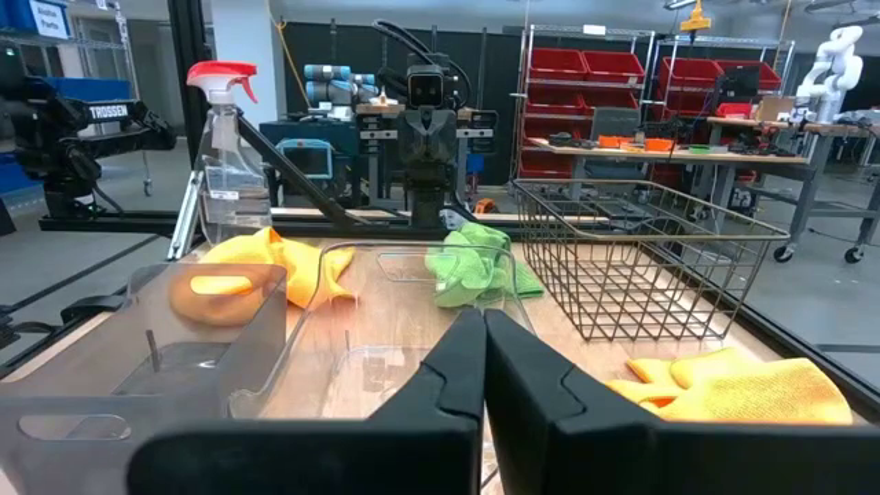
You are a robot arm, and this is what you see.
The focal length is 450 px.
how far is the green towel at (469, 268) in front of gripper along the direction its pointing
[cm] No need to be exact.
Around 39 cm

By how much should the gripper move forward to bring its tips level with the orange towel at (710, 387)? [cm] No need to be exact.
Around 14 cm

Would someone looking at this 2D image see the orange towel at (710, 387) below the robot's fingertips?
Yes

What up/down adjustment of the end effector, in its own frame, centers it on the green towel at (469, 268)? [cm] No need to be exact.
Down: 15 cm

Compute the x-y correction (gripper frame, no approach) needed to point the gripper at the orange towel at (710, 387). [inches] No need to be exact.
Right: 6 in; down: 5 in

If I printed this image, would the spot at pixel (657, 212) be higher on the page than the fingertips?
Yes

